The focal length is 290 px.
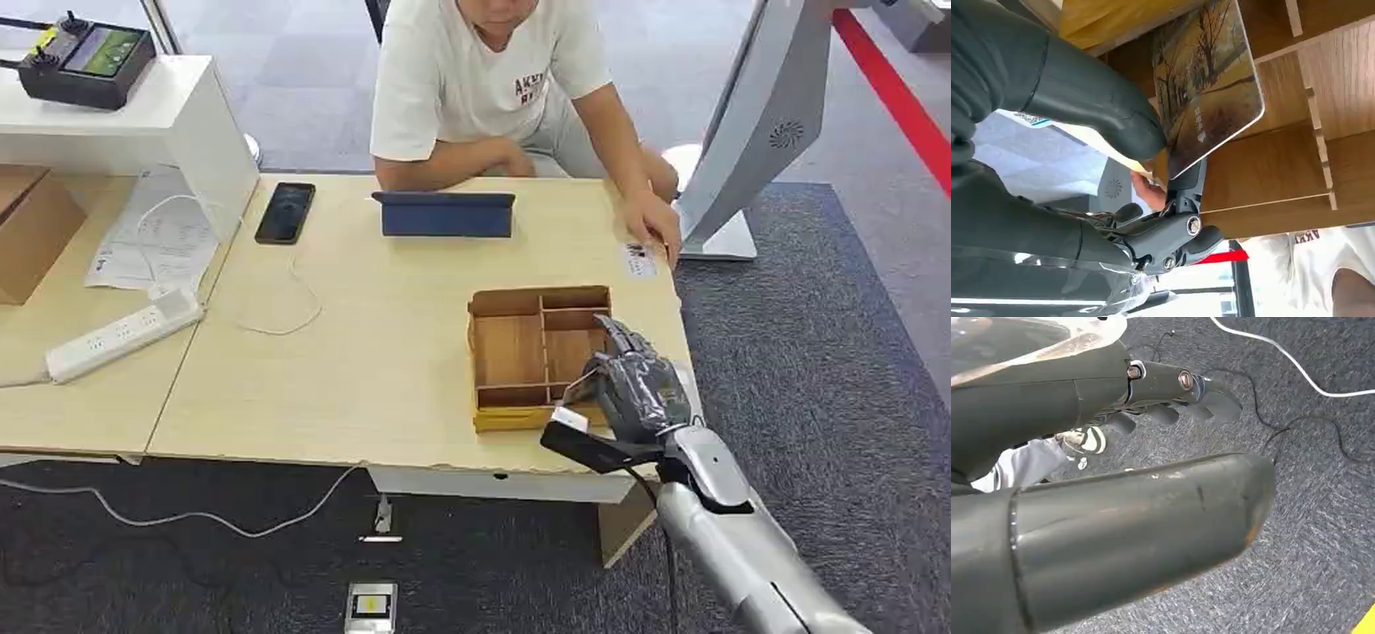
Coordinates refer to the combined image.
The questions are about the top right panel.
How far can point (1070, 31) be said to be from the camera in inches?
5.04

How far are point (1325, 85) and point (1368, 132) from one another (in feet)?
0.20

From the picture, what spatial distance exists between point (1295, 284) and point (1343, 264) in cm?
15.6

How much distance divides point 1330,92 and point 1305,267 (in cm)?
68.1

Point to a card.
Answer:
(1206,79)

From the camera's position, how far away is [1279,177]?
195mm

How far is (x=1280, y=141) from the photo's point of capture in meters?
0.20

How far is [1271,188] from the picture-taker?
0.19 m

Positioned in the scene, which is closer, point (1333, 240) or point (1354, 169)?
point (1354, 169)

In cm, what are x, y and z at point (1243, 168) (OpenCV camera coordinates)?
(5.8, 0.8, 20.8)

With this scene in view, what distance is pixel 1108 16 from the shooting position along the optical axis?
0.399 ft

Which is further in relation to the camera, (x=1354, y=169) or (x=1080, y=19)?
(x=1354, y=169)

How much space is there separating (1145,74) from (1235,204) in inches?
4.35

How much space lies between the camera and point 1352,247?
2.001 feet

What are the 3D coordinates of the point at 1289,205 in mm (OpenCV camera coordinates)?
(94, 35, 209)

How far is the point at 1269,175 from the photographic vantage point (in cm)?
19.8

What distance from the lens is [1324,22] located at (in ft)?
0.36
